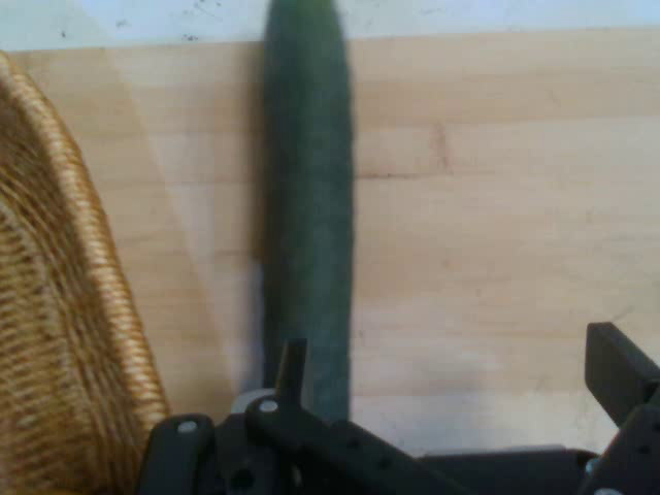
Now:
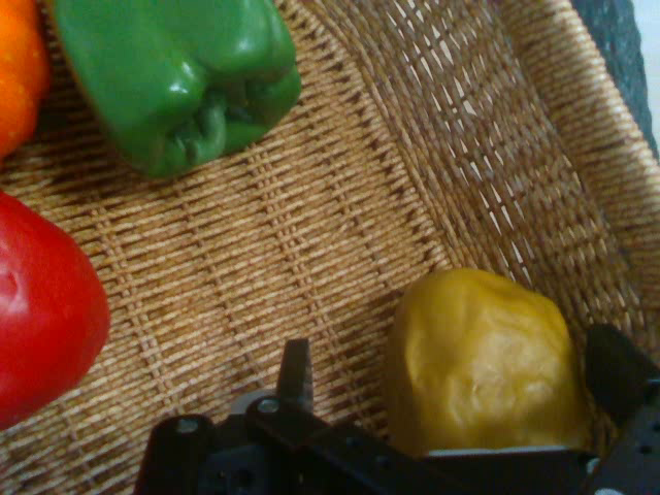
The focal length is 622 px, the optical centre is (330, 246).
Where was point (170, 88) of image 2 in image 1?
out of view
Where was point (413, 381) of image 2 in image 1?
out of view
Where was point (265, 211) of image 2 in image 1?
out of view
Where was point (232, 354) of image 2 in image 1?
out of view
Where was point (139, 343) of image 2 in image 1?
out of view
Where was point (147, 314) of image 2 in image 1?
out of view
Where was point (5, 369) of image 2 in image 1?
out of view
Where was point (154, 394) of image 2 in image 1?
out of view
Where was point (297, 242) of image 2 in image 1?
out of view
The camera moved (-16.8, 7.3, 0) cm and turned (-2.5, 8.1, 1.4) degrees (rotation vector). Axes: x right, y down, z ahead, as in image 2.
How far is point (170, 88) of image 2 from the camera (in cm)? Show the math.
Match in image 1: out of view, so can't triangulate
Depth by eye ~ 17.4 cm
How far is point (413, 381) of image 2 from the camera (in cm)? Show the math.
Match in image 1: out of view, so can't triangulate
Depth by eye ~ 18.8 cm
